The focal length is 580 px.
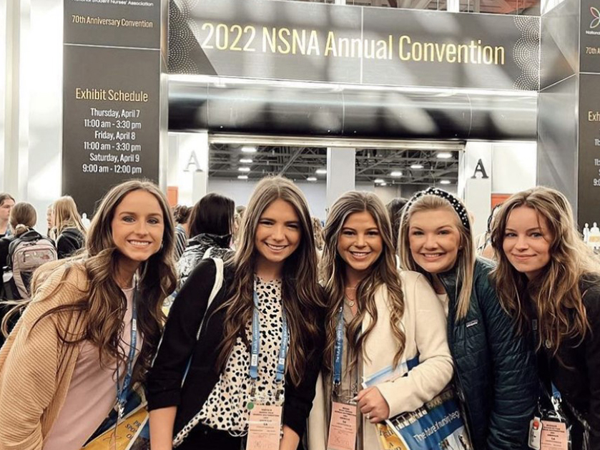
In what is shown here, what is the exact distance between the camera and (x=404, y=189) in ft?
83.7

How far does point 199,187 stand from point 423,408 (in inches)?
274

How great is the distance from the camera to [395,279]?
1.89m

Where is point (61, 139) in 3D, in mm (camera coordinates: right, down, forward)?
(-2049, -733, 5074)

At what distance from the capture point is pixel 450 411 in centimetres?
184

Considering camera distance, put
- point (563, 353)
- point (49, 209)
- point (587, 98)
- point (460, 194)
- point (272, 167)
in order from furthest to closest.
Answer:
point (272, 167) > point (460, 194) > point (587, 98) > point (49, 209) > point (563, 353)

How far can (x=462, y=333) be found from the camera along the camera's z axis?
1.80 metres

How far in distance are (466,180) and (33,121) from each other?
5.98 m

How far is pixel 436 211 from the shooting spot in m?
1.89

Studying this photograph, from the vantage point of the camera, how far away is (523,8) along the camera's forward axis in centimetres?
753

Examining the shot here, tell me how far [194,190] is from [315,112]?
295 cm

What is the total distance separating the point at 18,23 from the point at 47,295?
6.75 m

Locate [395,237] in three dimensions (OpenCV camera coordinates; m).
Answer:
(0.48, 0.06, 2.89)

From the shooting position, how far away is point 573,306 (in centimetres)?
163

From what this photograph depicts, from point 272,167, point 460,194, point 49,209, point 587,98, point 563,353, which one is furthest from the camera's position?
point 272,167

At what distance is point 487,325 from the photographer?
5.92ft

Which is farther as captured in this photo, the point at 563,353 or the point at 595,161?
the point at 595,161

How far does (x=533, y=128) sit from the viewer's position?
6216 mm

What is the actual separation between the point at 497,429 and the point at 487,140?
508cm

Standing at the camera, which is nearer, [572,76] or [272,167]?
[572,76]

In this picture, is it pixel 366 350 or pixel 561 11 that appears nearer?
pixel 366 350

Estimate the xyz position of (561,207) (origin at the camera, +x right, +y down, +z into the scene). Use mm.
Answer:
(798, -52, 1741)

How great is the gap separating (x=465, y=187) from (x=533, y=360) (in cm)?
743
